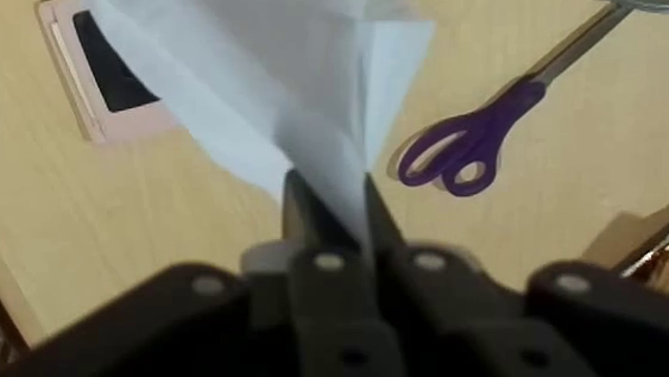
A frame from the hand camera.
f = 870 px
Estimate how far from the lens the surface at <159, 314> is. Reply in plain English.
The camera is 11.2 cm from the surface at <159, 314>.
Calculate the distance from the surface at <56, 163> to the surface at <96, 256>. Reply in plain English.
About 9.8 cm apart.
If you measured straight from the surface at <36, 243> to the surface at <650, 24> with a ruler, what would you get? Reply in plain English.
Around 45.0 cm, point to point.
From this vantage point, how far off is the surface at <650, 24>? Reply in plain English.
60.2 cm.
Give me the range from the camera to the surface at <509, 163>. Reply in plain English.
The depth is 66.5 cm.
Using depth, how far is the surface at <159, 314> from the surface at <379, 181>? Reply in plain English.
Looks like 54.2 cm.
